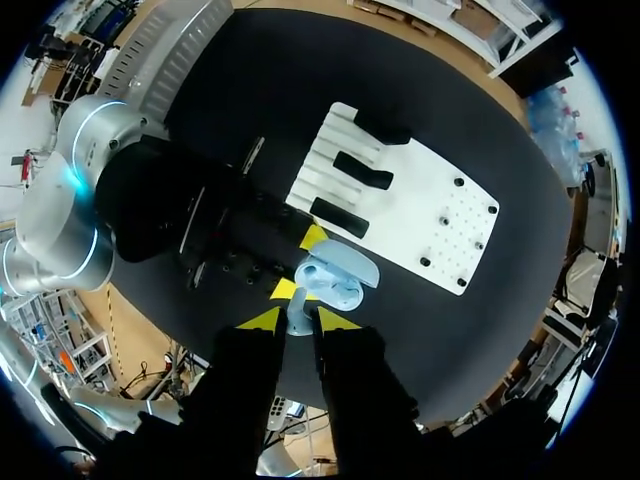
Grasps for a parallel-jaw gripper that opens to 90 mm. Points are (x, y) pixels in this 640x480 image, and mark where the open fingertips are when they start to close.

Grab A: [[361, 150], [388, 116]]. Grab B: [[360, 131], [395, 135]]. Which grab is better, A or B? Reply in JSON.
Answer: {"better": "A", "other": "too_narrow"}

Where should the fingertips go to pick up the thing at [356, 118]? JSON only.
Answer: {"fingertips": [[371, 148], [384, 119]]}

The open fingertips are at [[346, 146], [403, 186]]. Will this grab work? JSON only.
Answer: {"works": false, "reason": "slips"}

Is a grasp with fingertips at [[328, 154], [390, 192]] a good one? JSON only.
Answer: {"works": true}

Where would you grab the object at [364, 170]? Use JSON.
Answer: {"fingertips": [[352, 188], [367, 157]]}

